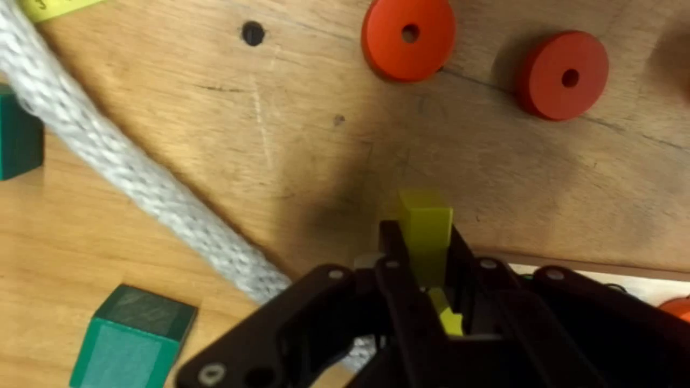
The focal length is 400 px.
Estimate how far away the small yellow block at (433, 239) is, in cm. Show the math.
True size ≈ 1.7 cm
Endpoints: (403, 237), (450, 241)
Apparent size = √((450 - 403)² + (241 - 237)²) = 47 px
Distance = focal length · true size / apparent size = 400 · 1.7 / 47 = 14.5 cm
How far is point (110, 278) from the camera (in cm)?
18.5
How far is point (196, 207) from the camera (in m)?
0.164
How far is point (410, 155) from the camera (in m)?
0.175
